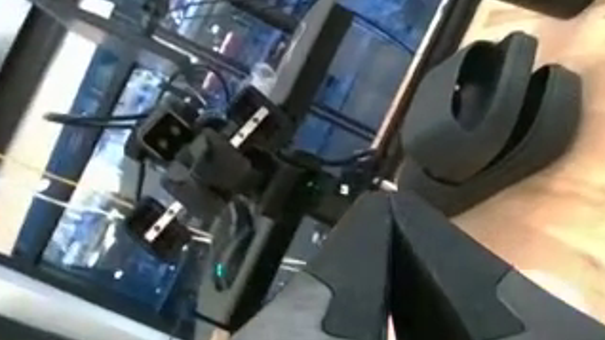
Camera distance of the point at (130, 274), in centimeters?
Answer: The camera is 389.7 cm from the point at (130, 274).
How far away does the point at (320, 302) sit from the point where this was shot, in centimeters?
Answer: The point at (320, 302) sits about 6.8 cm away.
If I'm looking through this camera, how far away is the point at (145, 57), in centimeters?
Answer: Somewhere near 128.3 cm.
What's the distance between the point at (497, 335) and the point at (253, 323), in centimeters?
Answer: Close to 2.4 cm.
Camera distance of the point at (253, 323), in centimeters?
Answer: Looks like 6.5 cm.
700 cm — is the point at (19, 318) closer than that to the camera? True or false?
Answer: True.
